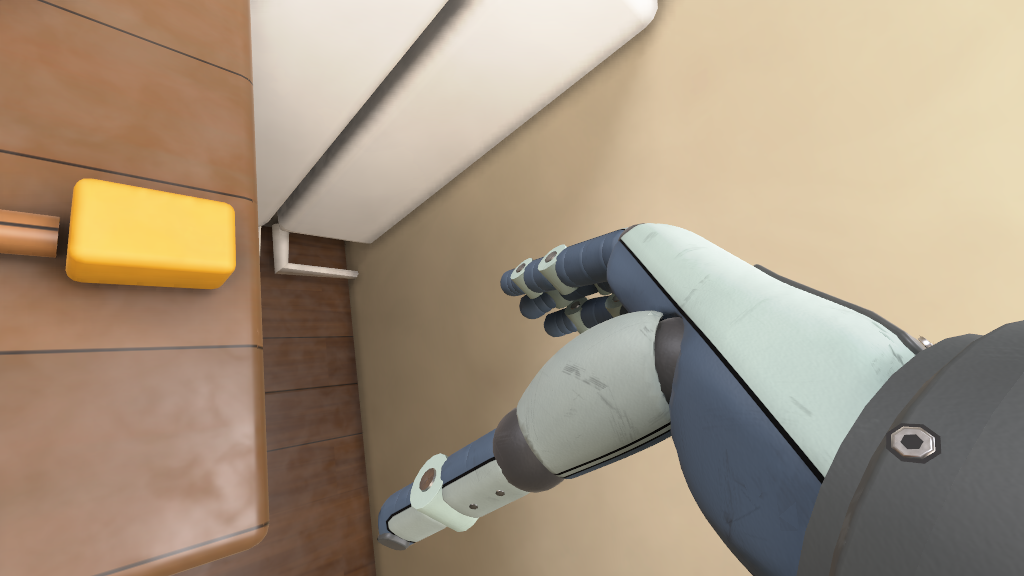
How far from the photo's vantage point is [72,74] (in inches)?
13.09

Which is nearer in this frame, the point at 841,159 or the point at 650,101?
the point at 841,159

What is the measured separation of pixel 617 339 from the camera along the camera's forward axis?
3.15 inches

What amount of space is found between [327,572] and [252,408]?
3.101 ft

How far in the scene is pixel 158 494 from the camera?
0.951 ft

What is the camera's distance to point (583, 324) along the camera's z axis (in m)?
0.182

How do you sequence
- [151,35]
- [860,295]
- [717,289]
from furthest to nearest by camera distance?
[860,295] → [151,35] → [717,289]

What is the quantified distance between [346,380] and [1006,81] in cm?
134.0

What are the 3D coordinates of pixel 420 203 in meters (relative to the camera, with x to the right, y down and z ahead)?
(-0.232, -0.215, 1.084)

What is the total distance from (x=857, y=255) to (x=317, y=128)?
825 mm

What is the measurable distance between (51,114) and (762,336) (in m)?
0.474

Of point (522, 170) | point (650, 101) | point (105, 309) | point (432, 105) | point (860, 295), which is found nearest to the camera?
point (105, 309)

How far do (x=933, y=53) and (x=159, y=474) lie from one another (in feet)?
2.629

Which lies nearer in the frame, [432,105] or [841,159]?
[841,159]

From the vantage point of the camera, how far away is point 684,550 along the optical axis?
59.1 cm

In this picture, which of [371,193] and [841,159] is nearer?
[841,159]

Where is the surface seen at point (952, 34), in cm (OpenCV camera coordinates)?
(45.8, -26.3, 44.3)

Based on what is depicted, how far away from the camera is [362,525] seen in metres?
1.131

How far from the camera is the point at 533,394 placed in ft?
0.294

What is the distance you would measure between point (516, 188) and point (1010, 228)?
665 mm

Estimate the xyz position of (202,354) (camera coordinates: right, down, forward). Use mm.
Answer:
(-242, 52, 333)

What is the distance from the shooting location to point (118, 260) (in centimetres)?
27.5

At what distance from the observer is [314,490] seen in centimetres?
107.7
